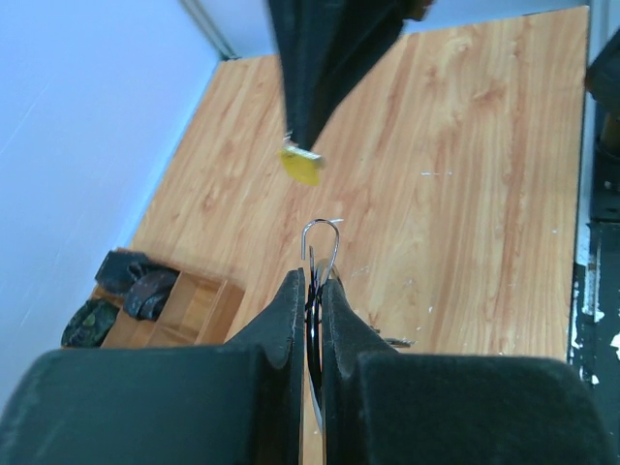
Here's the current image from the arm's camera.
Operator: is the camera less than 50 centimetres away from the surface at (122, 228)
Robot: No.
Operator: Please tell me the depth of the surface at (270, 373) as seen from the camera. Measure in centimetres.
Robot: About 4.2 centimetres.
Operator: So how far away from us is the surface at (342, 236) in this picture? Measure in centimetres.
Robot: Looks like 53.4 centimetres.
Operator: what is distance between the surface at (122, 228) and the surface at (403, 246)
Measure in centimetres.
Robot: Best guess: 54.4 centimetres.
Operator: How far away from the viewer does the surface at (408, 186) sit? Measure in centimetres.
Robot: Estimated at 52.8 centimetres.
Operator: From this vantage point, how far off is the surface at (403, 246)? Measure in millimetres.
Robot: It's about 491 millimetres away.
